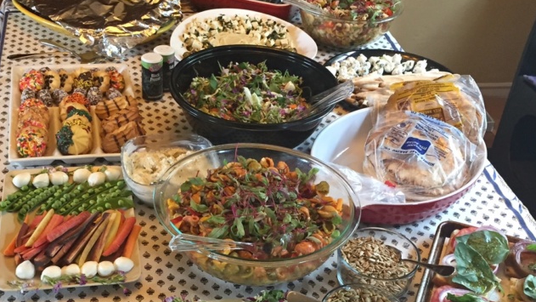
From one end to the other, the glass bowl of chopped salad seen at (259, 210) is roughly 33.2 cm.
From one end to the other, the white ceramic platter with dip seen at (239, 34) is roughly 31.8 cm.
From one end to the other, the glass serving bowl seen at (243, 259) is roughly 33.1 cm.
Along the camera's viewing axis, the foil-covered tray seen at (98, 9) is 220.9 cm out.
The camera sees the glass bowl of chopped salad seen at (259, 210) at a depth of 143.5 cm.
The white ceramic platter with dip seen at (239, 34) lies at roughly 205.6 cm from the camera.
